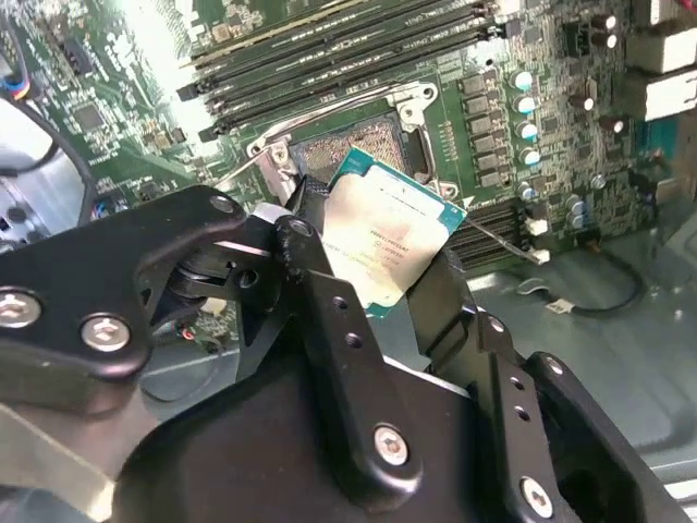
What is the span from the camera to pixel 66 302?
0.209 ft

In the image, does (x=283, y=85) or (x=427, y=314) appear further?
(x=283, y=85)

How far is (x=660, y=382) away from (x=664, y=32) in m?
0.152

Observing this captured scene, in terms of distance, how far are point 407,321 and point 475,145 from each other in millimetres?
111

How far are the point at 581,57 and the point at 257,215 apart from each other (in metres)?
0.182

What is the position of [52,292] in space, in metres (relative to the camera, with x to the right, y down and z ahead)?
(-0.044, 0.005, 0.064)

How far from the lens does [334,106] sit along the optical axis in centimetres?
22.1

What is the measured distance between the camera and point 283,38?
0.668ft

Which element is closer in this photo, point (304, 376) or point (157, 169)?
point (304, 376)

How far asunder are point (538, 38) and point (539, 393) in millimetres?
177

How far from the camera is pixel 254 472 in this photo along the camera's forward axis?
0.058m

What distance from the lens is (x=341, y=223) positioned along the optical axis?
0.145 meters

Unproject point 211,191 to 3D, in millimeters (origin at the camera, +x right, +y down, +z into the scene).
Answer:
(-34, -17, 110)

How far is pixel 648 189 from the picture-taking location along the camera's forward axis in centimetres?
23.2

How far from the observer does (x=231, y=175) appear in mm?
240

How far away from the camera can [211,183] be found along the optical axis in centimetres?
24.2

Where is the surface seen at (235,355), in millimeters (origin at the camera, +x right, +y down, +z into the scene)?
(-76, 67, 295)

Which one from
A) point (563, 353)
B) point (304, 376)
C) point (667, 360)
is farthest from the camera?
point (563, 353)

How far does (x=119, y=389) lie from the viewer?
0.201 ft

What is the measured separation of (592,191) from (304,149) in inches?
6.63

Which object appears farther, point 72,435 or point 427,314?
point 427,314

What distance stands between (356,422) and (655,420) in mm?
161

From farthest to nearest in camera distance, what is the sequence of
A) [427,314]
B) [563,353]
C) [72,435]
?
[563,353], [427,314], [72,435]
